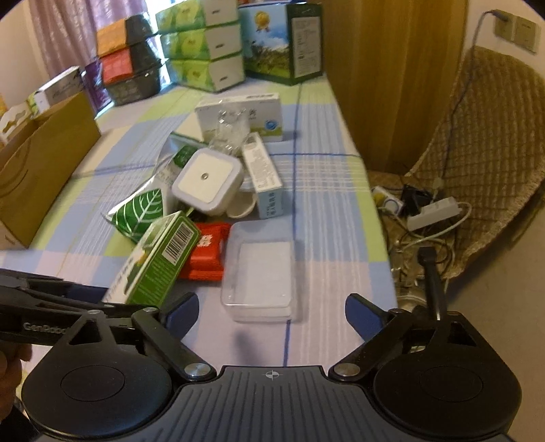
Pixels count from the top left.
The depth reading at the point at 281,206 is 26.5 centimetres.
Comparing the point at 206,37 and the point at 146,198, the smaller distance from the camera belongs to the point at 146,198.
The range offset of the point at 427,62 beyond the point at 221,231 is 29.8 centimetres.
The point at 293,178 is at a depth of 31.2 centimetres.
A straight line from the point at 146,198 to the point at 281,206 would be 14.6 centimetres long.
